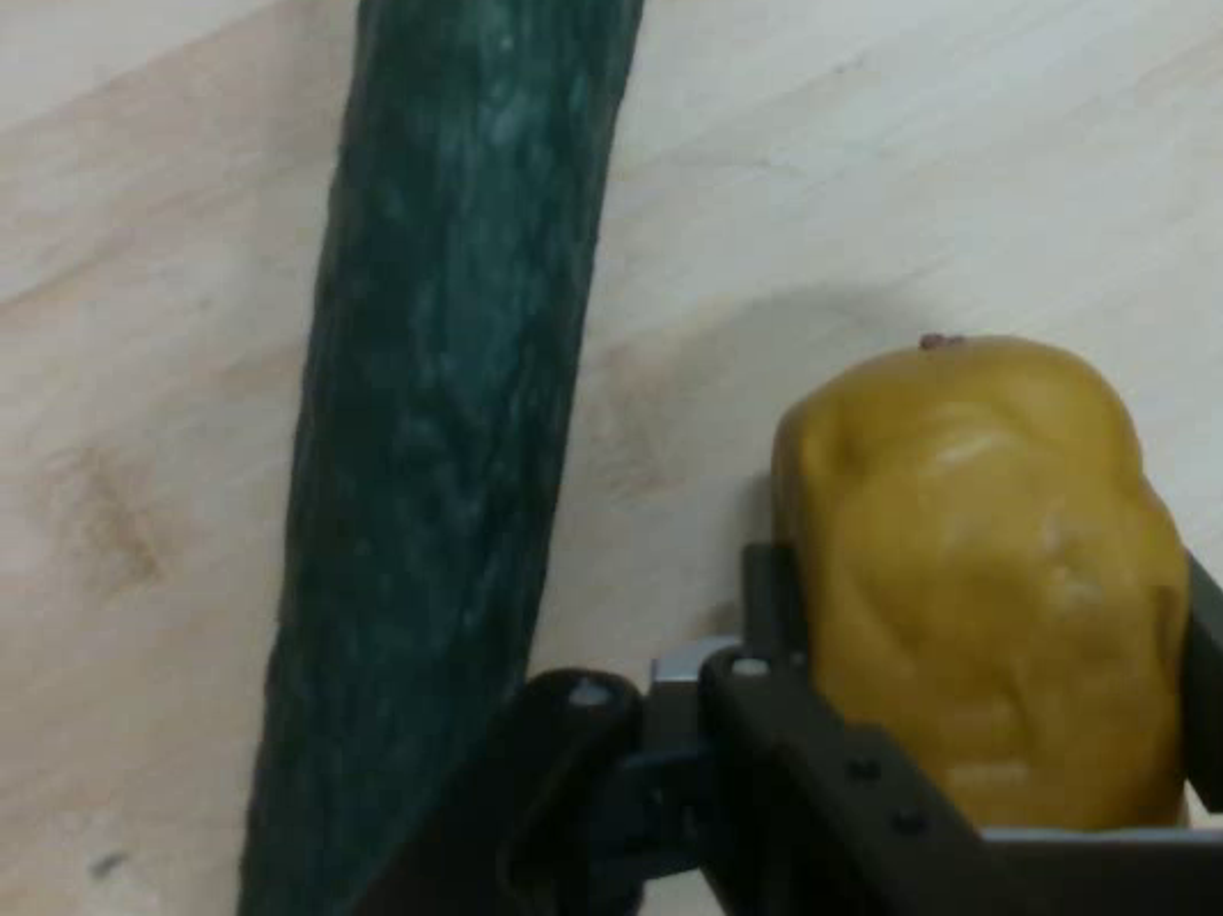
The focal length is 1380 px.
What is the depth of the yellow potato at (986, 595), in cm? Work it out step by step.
True size ≈ 4.3 cm
Opposite edges: (811, 626), (1184, 562)
Size in pixels = √((1184 − 811)² + (626 − 562)²) = 378 px
Depth = focal length × true size / size in pixels = 1380 × 4.3 / 378 = 15.7 cm
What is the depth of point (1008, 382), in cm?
16.5
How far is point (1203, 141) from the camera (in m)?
0.231
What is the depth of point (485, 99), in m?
0.184
